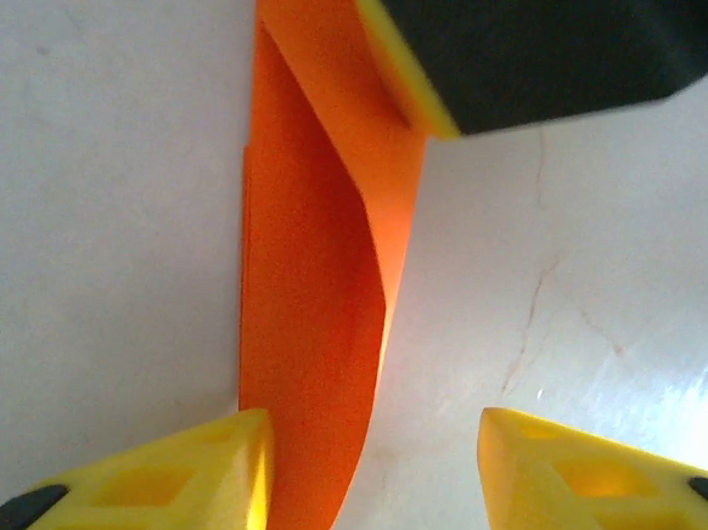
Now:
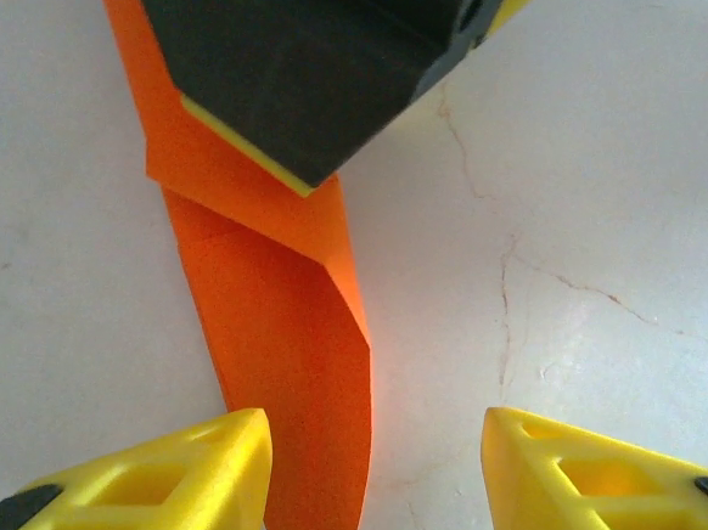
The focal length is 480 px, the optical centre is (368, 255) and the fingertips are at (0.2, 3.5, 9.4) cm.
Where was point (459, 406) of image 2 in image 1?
[458, 399]
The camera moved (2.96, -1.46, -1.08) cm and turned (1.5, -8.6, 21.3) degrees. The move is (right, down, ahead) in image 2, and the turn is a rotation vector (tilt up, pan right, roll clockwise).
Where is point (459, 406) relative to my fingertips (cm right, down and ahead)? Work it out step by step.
Match in image 1: (458, 399)
Lens distortion: small
With the camera's turn undone = (458, 399) rotated by (-1.5, 8.6, -21.3) degrees = (587, 361)
Parallax in x = 587 - 459 = 128 px
Pixels from centre = 587 - 368 = 219 px
Depth = (focal length * move right - pixels from centre * move ahead) / parallax = (480 * 2.96 - 219 * (-1.08)) / 128 = (1420.8 - (-236.52)) / 128 = 1657.32 / 128 = 12.9 cm
Right of the camera = (x - centre x) * depth / focal length = (459 - 368) * 12.9 / 480 = 2.4 cm
Down from the camera = (y - centre y) * depth / focal length = (406 - 255) * 12.9 / 480 = 4.1 cm
Offset = (right, down, depth) - fingertips = (2.4, 4.1, 12.9) - (0.2, 3.5, 9.4) = (2.2, 0.6, 3.5) cm
Between the fingers? no
